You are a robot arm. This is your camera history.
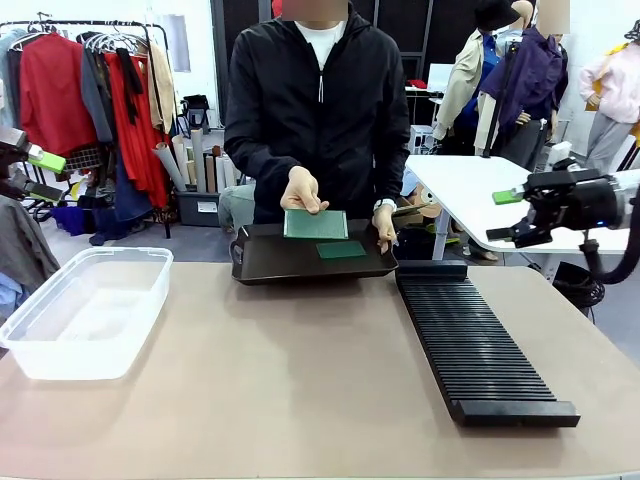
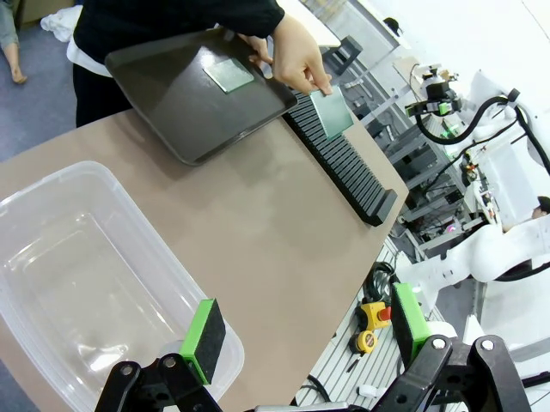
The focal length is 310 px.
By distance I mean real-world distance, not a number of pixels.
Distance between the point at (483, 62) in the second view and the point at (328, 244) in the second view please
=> Around 3244 mm
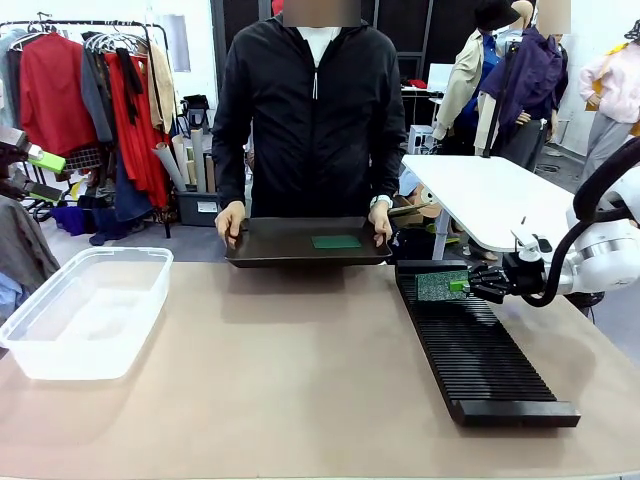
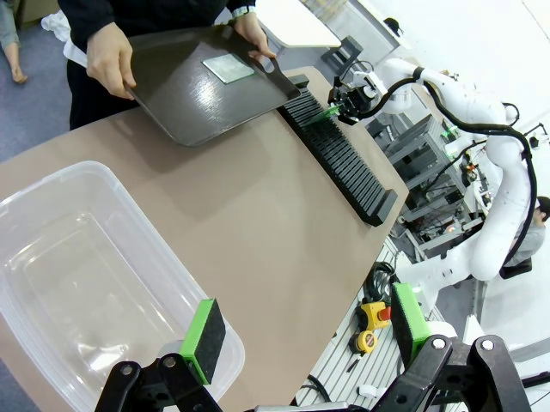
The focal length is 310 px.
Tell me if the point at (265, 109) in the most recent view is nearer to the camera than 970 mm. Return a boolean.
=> True
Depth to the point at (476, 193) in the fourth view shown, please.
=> Around 1847 mm
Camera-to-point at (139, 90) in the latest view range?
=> Around 473 mm
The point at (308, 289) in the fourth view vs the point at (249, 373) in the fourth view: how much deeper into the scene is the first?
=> Around 155 mm
